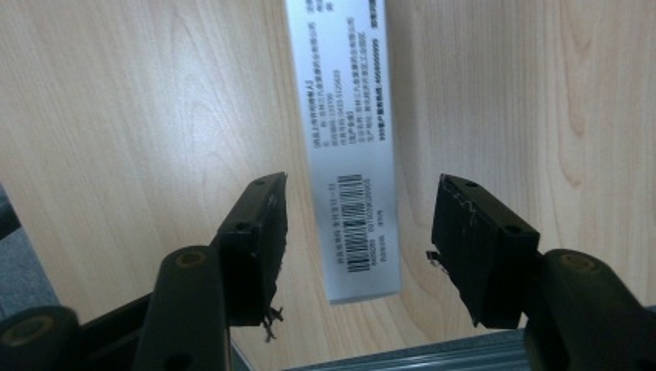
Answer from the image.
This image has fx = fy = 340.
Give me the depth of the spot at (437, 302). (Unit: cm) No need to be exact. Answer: 24 cm
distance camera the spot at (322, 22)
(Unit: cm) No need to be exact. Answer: 10 cm
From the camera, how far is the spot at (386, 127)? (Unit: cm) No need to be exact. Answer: 11 cm
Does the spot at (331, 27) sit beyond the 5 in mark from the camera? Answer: no
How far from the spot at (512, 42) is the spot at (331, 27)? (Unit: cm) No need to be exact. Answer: 14 cm
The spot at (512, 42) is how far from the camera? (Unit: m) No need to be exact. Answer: 0.19 m
